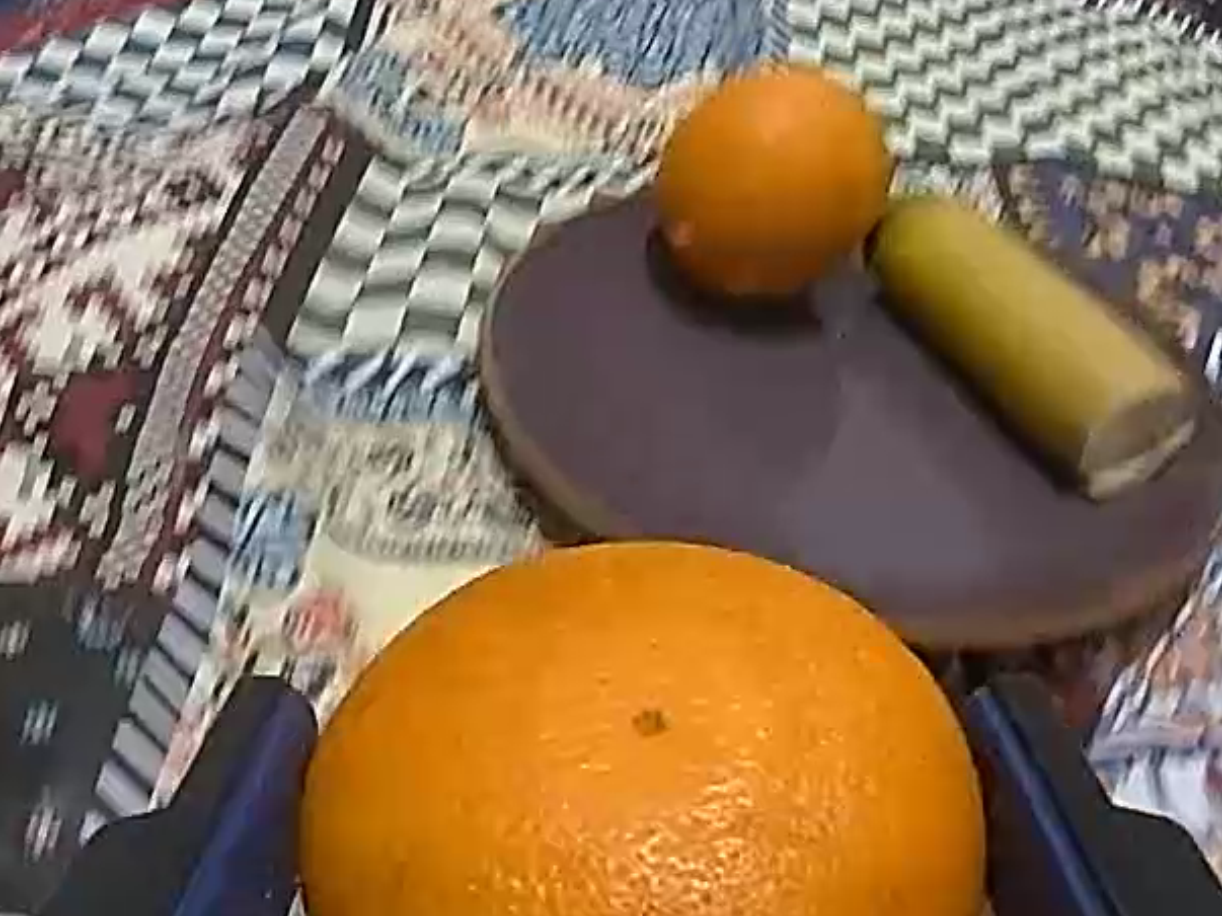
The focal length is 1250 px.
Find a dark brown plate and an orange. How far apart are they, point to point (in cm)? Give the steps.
Dark brown plate: at (805, 432), depth ~ 31.0 cm
Orange: at (647, 815), depth ~ 9.1 cm
Difference across the image ~ 4.4 cm
Depth difference = 31.0 - 9.1 = 21.9 cm
Straight-line distance = sqrt(difference across the image**2 + depth difference**2) = sqrt(4.4**2 + 21.9**2) = 22.3 cm
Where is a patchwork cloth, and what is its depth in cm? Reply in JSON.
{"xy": [7, 377], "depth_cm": 26.6}
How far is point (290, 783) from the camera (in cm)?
10.2
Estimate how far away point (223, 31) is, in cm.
47.5
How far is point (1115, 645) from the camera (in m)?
0.269
